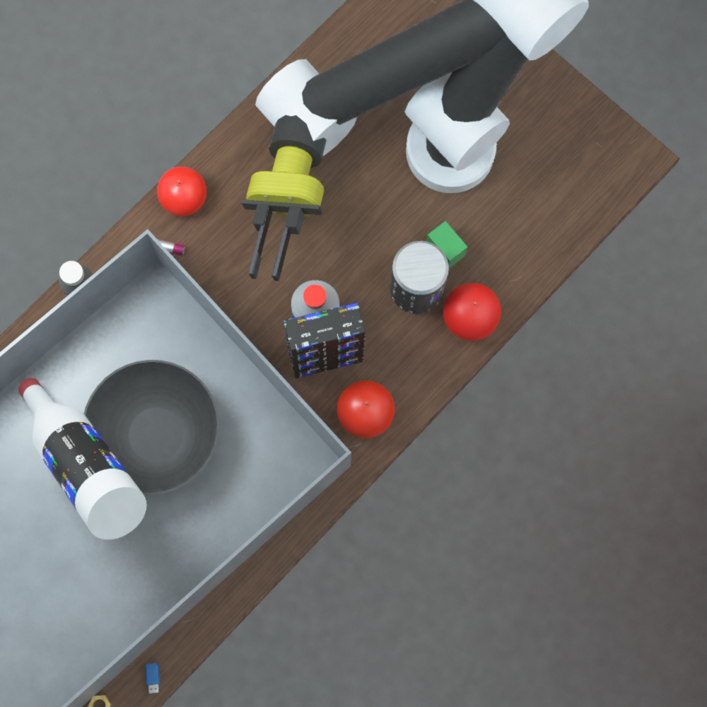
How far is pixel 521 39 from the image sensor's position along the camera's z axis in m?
1.719

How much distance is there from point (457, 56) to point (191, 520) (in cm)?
70.0

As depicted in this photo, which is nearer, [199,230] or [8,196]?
[199,230]

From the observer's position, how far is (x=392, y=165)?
2063 mm

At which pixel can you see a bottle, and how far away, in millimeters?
(83,465), 1764 millimeters

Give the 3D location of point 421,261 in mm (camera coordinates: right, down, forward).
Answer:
(90, -121, 1918)

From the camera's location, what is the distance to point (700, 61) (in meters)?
2.940

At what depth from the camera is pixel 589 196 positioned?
2056 millimetres

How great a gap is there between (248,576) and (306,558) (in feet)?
2.569

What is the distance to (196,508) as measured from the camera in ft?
6.394

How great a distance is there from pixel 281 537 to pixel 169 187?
0.501 m

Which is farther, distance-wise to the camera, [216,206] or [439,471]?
[439,471]

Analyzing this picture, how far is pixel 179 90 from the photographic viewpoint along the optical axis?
2.915m

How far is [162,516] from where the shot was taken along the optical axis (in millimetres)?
1946

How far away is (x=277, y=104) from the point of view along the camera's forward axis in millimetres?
1968

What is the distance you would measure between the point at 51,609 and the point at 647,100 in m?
1.642

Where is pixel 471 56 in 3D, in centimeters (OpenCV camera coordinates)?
(14.5, -36.6, 179.6)

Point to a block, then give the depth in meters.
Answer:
[448,243], 1.993 meters

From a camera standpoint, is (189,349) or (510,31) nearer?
(510,31)
